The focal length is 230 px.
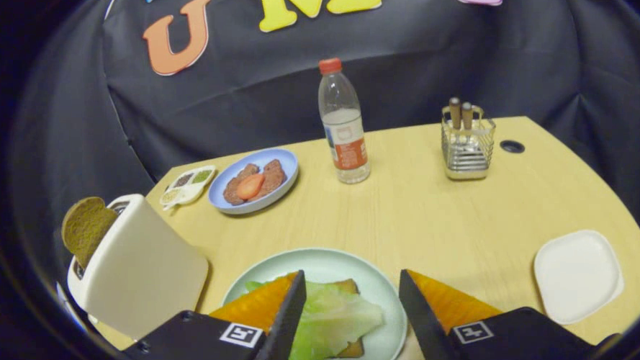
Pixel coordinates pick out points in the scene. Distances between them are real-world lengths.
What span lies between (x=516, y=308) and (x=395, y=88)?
2.176ft

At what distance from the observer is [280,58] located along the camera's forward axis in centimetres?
59.6

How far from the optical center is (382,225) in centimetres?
32.1

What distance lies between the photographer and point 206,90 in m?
0.67

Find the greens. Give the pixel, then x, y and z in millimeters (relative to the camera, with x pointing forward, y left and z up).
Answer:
(330, 323), at (183, -3, -160)

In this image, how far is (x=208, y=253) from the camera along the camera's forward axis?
0.36m

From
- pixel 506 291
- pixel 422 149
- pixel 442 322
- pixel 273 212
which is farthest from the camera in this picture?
pixel 422 149

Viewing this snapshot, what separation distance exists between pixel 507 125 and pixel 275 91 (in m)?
0.67

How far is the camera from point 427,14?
1.416ft

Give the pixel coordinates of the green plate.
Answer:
(384, 302)

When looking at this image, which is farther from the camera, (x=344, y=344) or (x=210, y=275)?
(x=210, y=275)

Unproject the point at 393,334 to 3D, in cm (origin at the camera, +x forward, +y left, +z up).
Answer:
(16.7, -6.3, -17.4)

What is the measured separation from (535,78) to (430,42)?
0.41 metres

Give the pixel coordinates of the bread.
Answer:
[347, 288]

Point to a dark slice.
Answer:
(86, 227)

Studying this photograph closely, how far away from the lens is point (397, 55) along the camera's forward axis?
0.54 metres

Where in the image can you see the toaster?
(139, 266)

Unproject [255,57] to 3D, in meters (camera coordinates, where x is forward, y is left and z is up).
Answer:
(0.597, 0.212, 0.423)

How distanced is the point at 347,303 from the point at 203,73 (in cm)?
81.7

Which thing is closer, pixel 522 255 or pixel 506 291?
pixel 506 291

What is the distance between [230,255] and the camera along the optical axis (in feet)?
1.14

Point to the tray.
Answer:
(577, 276)

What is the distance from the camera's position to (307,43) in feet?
1.84
